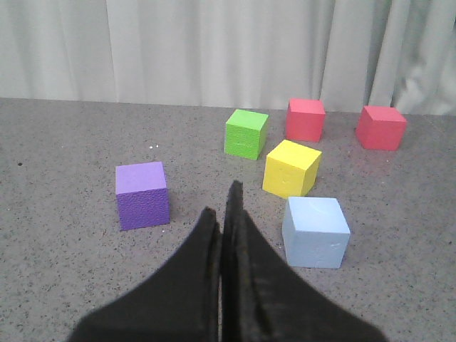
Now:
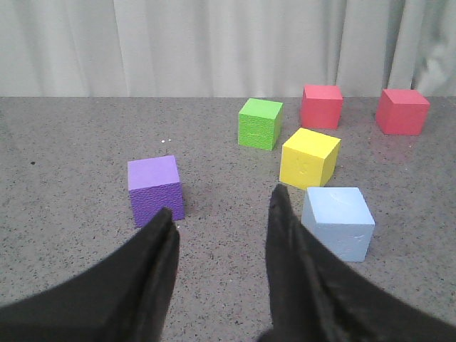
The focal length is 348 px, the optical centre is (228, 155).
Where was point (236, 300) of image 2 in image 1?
hidden
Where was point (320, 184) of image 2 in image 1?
[301, 194]
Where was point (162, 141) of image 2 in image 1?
[150, 147]
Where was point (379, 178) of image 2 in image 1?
[357, 190]
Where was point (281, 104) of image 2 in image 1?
[266, 116]
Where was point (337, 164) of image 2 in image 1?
[318, 176]
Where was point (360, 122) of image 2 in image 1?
[341, 136]
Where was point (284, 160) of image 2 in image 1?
[268, 170]
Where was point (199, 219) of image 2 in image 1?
[184, 224]
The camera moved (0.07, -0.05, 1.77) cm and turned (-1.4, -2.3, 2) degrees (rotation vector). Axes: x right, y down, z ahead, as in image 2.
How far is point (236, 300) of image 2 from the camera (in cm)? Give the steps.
Same point in image 1: hidden, so can't triangulate
Depth ≈ 35.1 cm
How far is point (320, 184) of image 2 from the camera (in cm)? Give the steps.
Same point in image 1: (301, 194)
Lens distortion: small
Corrected for the turn = (301, 194) rotated by (1.4, 2.3, -2) degrees = (317, 183)
Disparity in x = 317 - 320 = -3 px, too small to triangulate
Depth ≈ 47.9 cm
